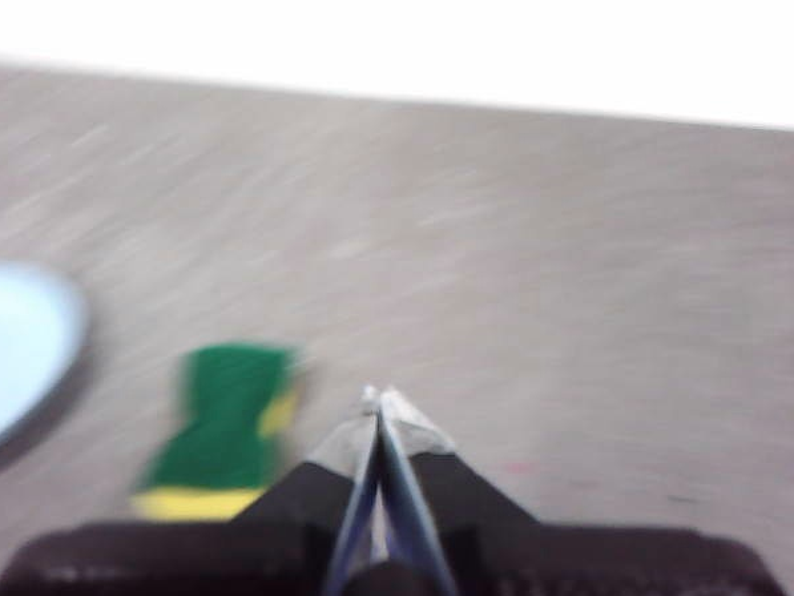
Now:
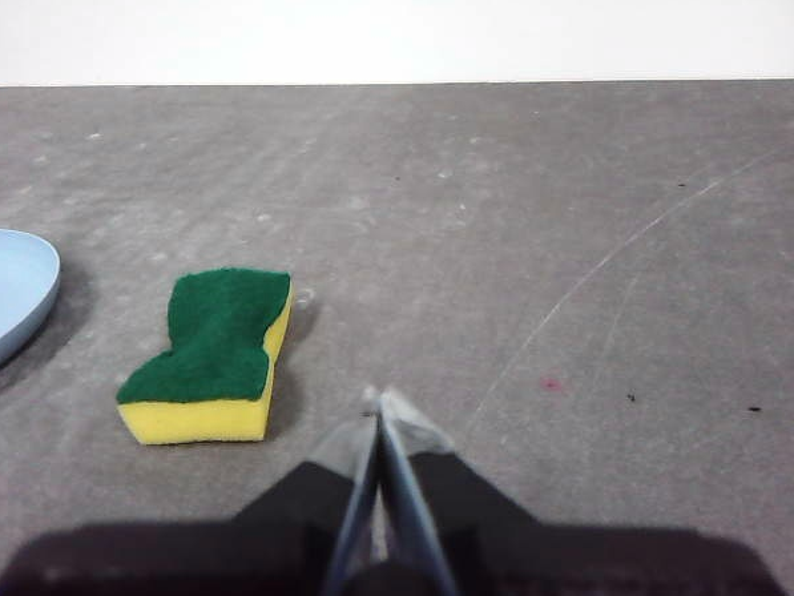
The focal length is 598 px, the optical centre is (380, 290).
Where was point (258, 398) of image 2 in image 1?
hidden
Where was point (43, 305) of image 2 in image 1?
[64, 361]
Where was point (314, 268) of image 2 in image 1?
[312, 324]
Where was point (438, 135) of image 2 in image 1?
[427, 167]
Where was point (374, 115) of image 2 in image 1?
[366, 134]
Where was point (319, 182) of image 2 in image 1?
[315, 219]
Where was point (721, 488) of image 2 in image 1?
hidden
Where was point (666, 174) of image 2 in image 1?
[632, 238]
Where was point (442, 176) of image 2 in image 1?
[429, 220]
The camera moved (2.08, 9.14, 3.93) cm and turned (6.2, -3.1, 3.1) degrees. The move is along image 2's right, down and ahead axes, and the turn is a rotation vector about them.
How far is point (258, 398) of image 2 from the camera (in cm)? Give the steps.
Match in image 1: hidden, so can't triangulate
Depth ≈ 26.5 cm
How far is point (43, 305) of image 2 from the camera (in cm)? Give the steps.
Match in image 1: (64, 361)
Lens distortion: small
Corrected for the turn = (64, 361) rotated by (-6.2, 3.1, -3.1) degrees = (104, 441)
Parallax in y = 441 - 305 = 136 px
Pixels from centre = 441 - 290 = 151 px
Depth = (focal length * move down - pixels from centre * move ahead) / parallax = (598 * 9.14 - 151 * 3.93) / 136 = (5465.72 - 593.43) / 136 = 4872.29 / 136 = 35.8 cm
